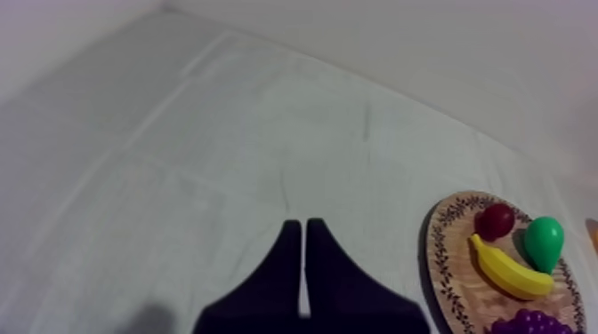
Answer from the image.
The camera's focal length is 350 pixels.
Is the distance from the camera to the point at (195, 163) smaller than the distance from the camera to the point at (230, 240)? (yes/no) no
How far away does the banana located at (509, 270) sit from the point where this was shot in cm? 33.3 centimetres
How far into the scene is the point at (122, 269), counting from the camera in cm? 27.2 centimetres
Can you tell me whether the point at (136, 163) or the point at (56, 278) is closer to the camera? the point at (56, 278)
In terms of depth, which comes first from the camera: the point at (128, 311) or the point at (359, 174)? the point at (128, 311)
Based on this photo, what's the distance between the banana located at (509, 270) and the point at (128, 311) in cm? 39.8 centimetres
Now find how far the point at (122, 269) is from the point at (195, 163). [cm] 15.6 centimetres
